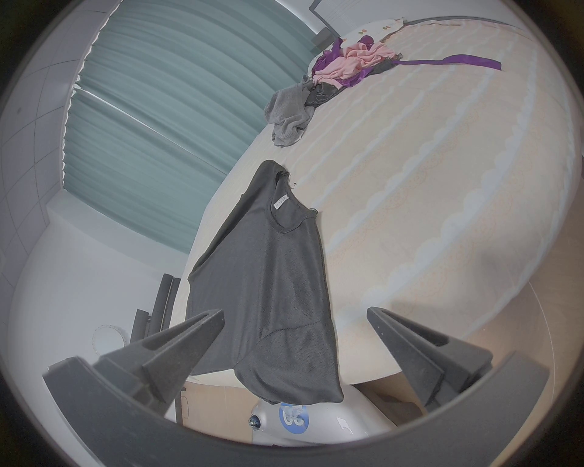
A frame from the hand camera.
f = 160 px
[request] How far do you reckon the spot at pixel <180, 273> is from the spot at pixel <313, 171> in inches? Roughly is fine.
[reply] 107
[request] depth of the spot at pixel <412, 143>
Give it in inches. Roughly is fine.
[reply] 5
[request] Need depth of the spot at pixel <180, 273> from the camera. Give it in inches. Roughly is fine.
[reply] 85
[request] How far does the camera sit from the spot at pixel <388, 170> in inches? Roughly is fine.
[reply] 6
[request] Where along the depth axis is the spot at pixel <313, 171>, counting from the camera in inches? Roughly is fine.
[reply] 11
